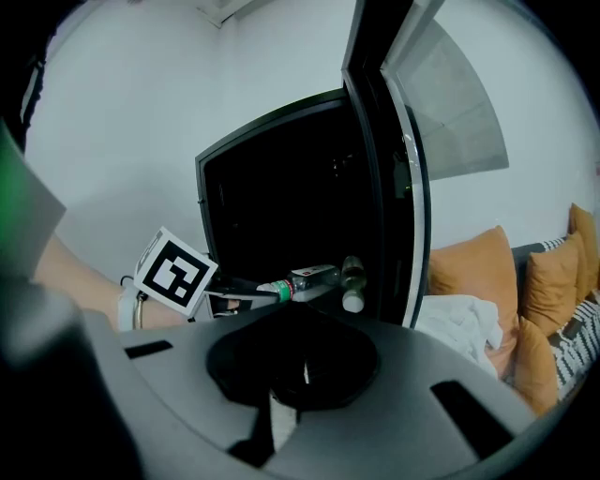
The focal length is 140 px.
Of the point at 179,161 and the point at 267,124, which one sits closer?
the point at 267,124

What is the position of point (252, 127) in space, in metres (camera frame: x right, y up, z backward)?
(-0.081, 0.188, -0.201)

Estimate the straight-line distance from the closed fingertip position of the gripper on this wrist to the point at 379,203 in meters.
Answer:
0.12

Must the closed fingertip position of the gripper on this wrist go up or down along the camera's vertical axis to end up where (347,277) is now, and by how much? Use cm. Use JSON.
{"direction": "down", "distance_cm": 4.1}

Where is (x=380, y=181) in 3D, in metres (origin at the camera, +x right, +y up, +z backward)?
(0.075, 0.051, -0.117)

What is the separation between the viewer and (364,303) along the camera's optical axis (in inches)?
8.99

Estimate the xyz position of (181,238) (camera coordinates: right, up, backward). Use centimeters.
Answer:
(-50.9, -1.0, -50.6)

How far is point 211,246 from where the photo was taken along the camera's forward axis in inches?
11.74

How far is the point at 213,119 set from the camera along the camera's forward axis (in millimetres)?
563

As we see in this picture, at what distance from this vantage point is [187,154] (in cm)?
50.8

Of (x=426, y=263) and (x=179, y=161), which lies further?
(x=179, y=161)

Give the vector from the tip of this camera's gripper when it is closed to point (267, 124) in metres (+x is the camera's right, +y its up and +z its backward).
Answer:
(-0.045, 0.235, -0.084)

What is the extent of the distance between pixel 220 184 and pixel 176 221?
1.271ft

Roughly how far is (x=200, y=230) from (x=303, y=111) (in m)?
0.65

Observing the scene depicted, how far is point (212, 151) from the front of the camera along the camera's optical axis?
242 millimetres

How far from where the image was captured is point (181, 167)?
49.2cm

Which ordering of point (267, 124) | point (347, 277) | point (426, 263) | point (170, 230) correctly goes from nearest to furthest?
point (426, 263), point (267, 124), point (347, 277), point (170, 230)

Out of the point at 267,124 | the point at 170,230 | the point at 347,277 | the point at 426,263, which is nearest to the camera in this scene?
the point at 426,263

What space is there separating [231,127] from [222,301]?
0.75m

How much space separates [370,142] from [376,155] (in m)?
0.01

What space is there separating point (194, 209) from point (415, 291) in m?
0.77

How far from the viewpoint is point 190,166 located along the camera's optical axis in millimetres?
534

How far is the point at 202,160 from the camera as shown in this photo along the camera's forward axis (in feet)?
0.85

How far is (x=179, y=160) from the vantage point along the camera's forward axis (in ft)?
1.57

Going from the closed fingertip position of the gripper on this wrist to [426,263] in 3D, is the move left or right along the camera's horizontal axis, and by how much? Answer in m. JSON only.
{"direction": "right", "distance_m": 0.121}

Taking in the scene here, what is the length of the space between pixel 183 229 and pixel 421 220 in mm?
738

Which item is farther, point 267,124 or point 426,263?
point 267,124
